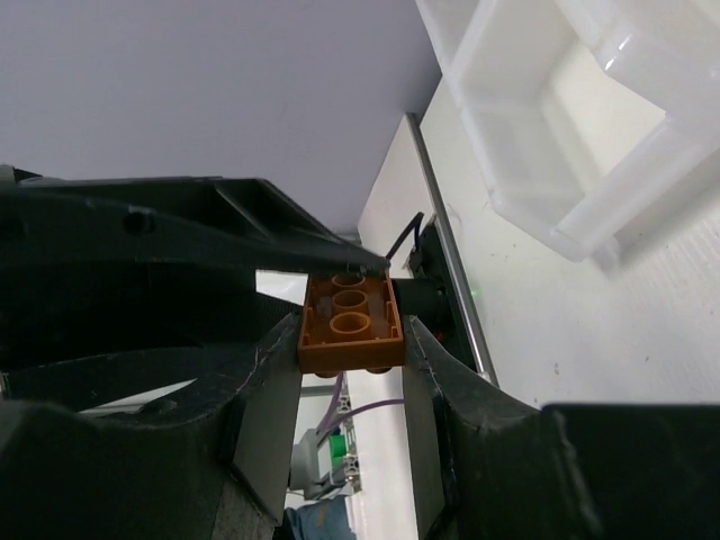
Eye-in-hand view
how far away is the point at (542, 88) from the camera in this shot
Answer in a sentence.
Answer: The depth of the point at (542, 88) is 0.373 m.
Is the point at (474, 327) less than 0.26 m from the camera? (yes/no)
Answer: No.
